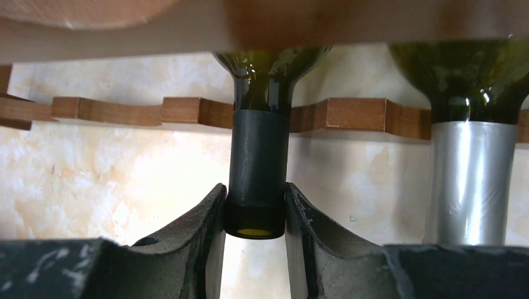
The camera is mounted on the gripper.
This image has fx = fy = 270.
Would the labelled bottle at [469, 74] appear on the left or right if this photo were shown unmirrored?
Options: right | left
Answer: right
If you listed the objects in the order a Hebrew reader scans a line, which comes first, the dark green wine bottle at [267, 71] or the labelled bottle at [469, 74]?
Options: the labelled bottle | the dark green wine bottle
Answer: the labelled bottle
